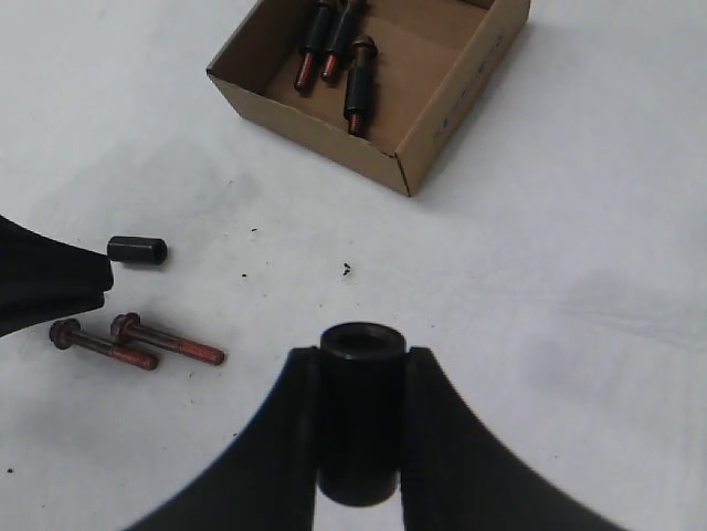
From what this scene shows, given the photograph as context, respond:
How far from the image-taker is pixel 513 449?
281 millimetres

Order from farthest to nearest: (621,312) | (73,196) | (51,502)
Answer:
(73,196)
(51,502)
(621,312)

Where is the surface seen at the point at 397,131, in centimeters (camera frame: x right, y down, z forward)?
(2.6, -7.4, 36.1)

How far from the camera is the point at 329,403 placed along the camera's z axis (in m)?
0.105

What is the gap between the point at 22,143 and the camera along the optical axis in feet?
1.432

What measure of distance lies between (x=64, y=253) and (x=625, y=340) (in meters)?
0.292

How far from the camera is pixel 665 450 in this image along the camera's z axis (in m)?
0.267

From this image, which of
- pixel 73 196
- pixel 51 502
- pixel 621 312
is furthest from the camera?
pixel 73 196

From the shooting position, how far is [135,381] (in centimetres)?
34.2

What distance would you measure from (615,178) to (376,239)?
0.147 metres

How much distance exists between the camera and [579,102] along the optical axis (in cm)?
34.3

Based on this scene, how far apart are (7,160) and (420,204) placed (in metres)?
0.334

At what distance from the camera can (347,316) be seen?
0.326m

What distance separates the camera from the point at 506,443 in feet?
0.929

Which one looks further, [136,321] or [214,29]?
[214,29]

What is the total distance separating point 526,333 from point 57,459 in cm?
29.2

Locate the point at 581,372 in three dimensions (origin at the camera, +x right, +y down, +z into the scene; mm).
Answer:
(118, 69, 288)

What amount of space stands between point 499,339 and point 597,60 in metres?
0.193

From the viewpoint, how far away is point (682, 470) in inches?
10.32

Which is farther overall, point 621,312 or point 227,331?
point 227,331

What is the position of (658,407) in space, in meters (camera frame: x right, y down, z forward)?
(0.151, 0.083, 0.274)

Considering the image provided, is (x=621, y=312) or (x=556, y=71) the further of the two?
(x=556, y=71)
